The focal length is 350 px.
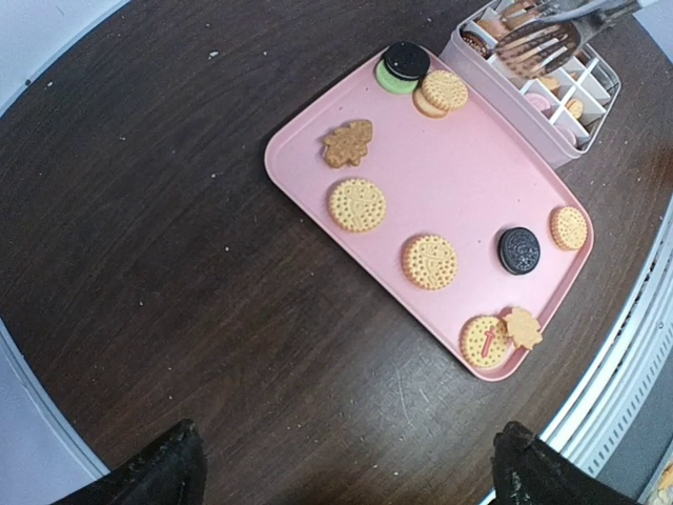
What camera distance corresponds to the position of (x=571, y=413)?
313 mm

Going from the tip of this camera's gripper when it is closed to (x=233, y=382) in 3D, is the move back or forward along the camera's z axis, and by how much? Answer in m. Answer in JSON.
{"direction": "forward", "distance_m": 0.185}

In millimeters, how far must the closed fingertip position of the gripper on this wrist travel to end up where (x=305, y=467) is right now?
225

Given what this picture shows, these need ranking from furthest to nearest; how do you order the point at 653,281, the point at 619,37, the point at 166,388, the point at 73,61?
the point at 619,37 → the point at 653,281 → the point at 73,61 → the point at 166,388

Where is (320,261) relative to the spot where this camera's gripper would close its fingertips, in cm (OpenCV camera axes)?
(-2.3, -5.5, 20.6)

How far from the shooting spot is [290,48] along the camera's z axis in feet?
1.05

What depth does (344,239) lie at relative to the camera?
29.8cm

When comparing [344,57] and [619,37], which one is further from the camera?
[619,37]

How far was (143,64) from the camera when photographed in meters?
0.30

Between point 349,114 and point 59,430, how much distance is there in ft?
1.40

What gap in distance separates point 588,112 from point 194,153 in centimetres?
42.5

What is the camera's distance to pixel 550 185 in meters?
0.34

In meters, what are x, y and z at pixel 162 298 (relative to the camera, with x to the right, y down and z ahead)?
(-0.159, 0.030, 0.278)

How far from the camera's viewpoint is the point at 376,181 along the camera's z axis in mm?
310

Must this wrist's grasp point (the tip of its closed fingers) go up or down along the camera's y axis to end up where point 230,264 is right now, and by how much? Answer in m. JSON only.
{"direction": "up", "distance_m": 0.052}

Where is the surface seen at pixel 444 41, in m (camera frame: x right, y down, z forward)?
(0.114, -0.257, 0.346)

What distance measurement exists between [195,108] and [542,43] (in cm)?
31.9

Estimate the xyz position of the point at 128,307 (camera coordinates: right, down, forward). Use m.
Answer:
(-0.192, 0.039, 0.273)

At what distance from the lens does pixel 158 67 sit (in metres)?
0.30

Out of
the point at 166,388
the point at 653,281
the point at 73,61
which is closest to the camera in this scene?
the point at 166,388

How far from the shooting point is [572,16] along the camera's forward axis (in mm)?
211

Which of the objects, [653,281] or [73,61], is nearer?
[73,61]

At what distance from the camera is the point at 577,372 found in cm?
32.0

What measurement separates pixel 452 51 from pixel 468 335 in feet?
0.91

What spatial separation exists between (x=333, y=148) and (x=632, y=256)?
38.8 cm

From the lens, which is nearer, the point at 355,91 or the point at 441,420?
the point at 441,420

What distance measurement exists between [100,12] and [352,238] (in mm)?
442
